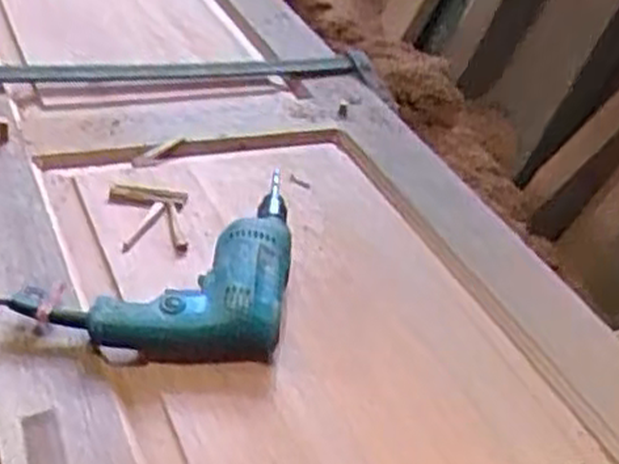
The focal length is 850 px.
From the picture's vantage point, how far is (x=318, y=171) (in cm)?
106.2

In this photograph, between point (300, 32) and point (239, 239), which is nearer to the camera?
point (239, 239)

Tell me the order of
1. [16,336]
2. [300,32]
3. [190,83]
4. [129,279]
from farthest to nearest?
1. [300,32]
2. [190,83]
3. [129,279]
4. [16,336]

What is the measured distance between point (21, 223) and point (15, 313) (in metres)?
0.161

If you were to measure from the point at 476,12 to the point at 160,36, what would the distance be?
868 mm

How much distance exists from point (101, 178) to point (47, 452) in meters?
0.428

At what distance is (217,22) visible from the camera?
1.398 m

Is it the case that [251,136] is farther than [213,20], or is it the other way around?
[213,20]

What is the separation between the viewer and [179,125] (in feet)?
3.603

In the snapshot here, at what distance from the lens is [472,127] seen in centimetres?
136.3

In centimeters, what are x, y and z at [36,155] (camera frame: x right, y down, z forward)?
(-31.9, -9.0, 99.9)

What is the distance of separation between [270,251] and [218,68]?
443 mm

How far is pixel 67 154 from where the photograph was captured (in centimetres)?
99.8

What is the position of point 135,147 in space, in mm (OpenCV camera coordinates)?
(-206, -100, 1013)

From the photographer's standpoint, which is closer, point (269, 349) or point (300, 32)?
point (269, 349)

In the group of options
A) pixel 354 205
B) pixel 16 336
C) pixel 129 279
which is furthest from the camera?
pixel 354 205

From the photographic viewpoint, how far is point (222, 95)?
3.774ft

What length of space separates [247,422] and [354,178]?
427 millimetres

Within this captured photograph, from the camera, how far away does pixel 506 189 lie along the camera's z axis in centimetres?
142.0

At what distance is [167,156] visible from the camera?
3.357 ft

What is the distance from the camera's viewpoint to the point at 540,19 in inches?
58.89

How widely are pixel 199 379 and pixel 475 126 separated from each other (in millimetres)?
754

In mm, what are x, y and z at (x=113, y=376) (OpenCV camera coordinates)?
(-175, 129, 763)
